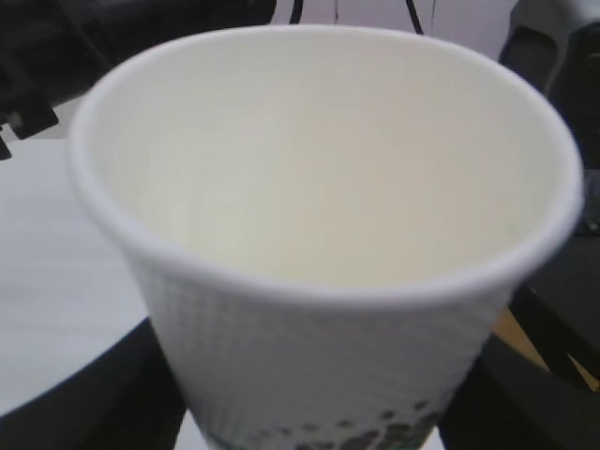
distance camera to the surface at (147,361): 8.1 centimetres
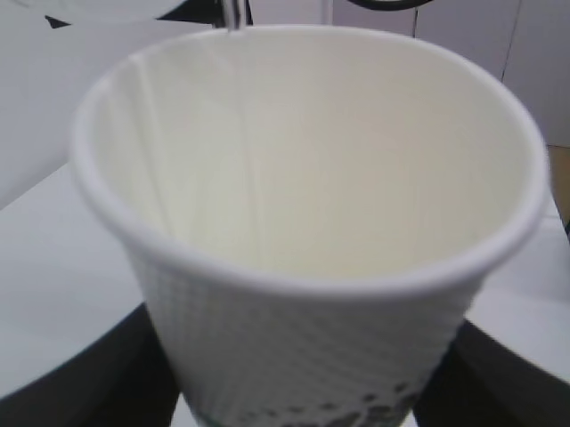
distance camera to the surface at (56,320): 35.6 centimetres
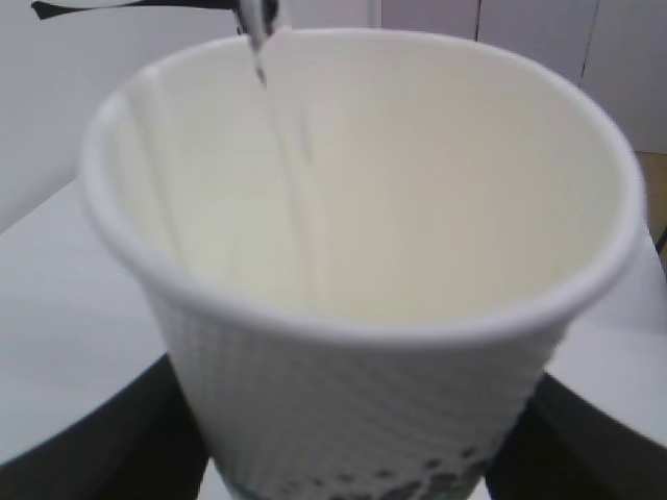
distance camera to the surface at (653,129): 135.5 centimetres
